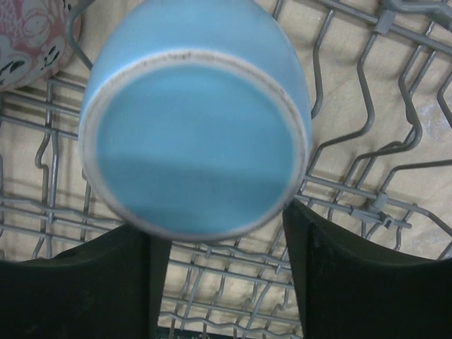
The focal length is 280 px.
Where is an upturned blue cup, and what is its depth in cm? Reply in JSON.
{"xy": [194, 140], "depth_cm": 6.6}
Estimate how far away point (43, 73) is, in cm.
14.2
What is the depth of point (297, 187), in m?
0.076
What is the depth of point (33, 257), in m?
0.222
